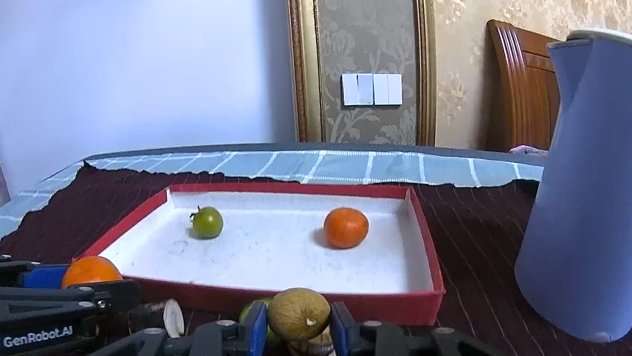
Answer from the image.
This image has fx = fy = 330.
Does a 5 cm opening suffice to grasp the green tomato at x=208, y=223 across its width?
Yes.
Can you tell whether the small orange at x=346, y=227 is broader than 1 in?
Yes.
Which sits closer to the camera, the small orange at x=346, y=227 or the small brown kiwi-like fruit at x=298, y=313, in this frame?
The small brown kiwi-like fruit.
